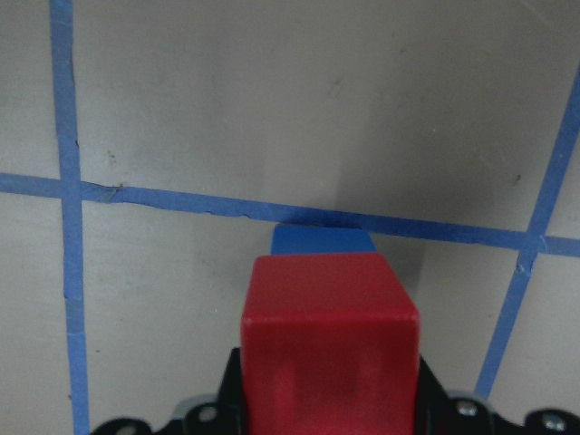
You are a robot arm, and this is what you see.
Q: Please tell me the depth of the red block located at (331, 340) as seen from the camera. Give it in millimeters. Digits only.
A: 121
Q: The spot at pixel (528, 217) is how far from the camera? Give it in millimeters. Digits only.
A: 214
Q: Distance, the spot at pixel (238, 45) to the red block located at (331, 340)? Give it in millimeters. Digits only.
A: 134
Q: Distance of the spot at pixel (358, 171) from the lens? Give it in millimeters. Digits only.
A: 205
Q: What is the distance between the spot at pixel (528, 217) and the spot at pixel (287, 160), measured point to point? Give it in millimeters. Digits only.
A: 126
